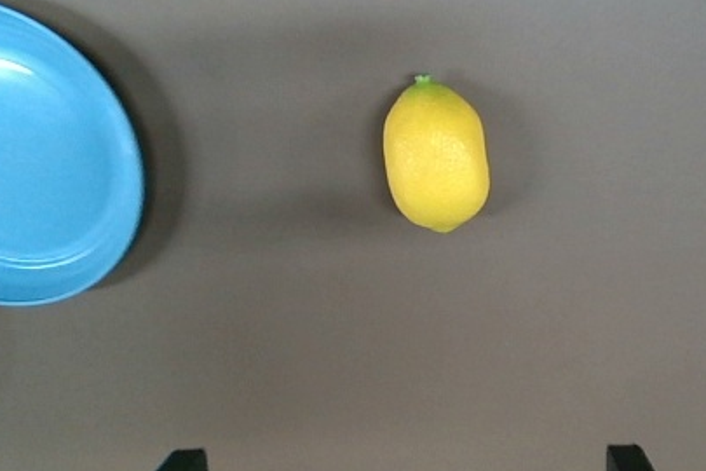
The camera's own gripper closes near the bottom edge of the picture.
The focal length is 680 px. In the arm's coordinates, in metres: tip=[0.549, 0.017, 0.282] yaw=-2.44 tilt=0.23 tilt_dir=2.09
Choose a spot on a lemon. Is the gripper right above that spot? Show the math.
Lemon: pixel (436, 159)
Where the gripper would land: (447, 183)
Gap right in the image ≈ -0.006 m
Gap up in the image ≈ 0.013 m
Image right, in the arm's axes = (cos(yaw), sin(yaw)) = (cos(-2.44), sin(-2.44)) = (-0.764, -0.645)
Image up, in the arm's axes = (-sin(yaw), cos(yaw)) = (0.645, -0.764)
Move = gap right × image right + gap up × image up = -0.006 × (-0.764, -0.645) + 0.013 × (0.645, -0.764) = (0.013, -0.006) m
Target = tip + move = (0.549, 0.017) + (0.013, -0.006) = (0.562, 0.011) m
Distance to move = √(0.013² + (-0.006)²) = 0.014 m
Lined up (within 0.02 m)? 0.014 < 0.02, so yes
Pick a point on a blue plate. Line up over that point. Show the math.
Blue plate: pixel (18, 168)
Where the gripper would land: (447, 183)
Gap right in the image ≈ -0.280 m
Gap up in the image ≈ -0.006 m, ignoring height (the point only appears above the landing spot because of the viewpoint)
Image right, in the arm's axes = (cos(yaw), sin(yaw)) = (cos(-2.44), sin(-2.44)) = (-0.764, -0.645)
Image up, in the arm's axes = (-sin(yaw), cos(yaw)) = (0.645, -0.764)
Move = gap right × image right + gap up × image up = -0.280 × (-0.764, -0.645) + (-0.006) × (0.645, -0.764) = (0.210, 0.185) m
Target = tip + move = (0.549, 0.017) + (0.210, 0.185) = (0.759, 0.202) m
Distance to move = √(0.210² + 0.185²) = 0.280 m
Lined up already (within 0.02 m)? 0.280 ≥ 0.02, so no
